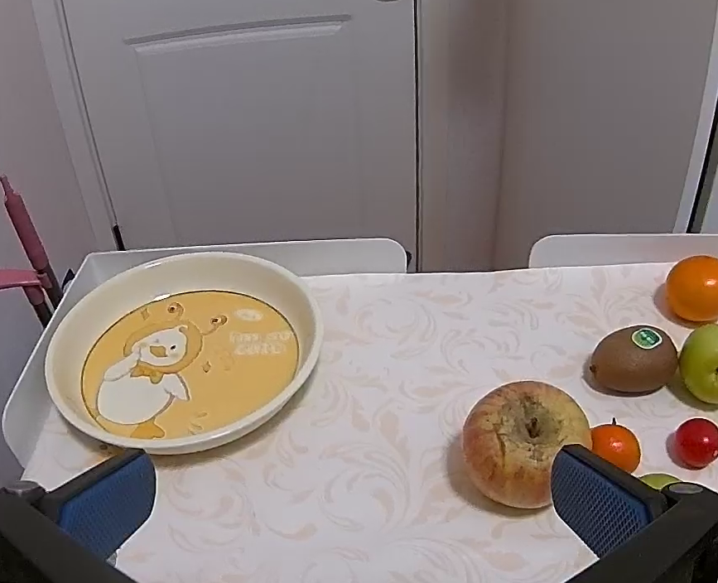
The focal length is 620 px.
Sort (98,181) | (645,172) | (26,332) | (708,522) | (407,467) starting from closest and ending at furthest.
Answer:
(708,522)
(407,467)
(645,172)
(26,332)
(98,181)

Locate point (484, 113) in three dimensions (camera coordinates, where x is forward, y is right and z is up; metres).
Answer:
(1.339, 0.282, 0.402)

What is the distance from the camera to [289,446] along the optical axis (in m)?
0.385

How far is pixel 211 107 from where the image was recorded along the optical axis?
1.323 m

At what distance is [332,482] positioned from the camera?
362mm

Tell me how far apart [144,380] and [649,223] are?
0.546 m

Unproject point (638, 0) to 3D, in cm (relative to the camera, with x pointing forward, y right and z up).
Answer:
(59.4, 31.6, 33.2)

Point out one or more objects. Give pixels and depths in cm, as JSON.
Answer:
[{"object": "plate", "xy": [68, 392], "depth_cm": 39.5}, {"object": "large apple", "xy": [516, 438], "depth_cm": 31.3}]

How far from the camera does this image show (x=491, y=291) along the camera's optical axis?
1.647 ft

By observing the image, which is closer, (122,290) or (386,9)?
(122,290)

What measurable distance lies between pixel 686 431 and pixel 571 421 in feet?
0.327

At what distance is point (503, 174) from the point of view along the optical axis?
4.542 ft

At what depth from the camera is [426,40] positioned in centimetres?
123.4

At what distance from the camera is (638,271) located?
50.7 centimetres

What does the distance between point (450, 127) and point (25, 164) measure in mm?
941

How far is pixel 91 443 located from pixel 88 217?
1235 millimetres

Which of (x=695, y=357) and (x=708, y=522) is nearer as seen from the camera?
(x=708, y=522)

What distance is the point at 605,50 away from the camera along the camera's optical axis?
71.6 cm
